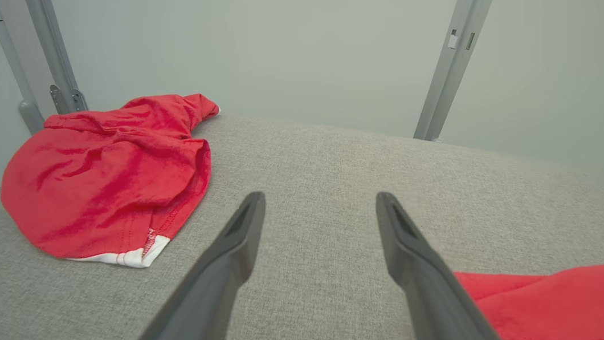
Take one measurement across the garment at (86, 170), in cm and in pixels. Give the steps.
Real size: about 17.7 cm
Edge pixels: (9, 161), (207, 185)
Size in pixels = sqrt((207 - 9)^2 + (185 - 161)^2) = 199 px
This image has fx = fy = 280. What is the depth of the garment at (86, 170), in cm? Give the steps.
Depth = focal length * real size / size in pixels = 280 * 17.7 / 199 = 24.9 cm
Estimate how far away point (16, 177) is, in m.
0.230
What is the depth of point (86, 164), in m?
0.263
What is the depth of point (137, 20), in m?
0.663
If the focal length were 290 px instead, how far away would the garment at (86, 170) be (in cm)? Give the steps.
Depth = focal length * real size / size in pixels = 290 * 17.7 / 199 = 25.8 cm
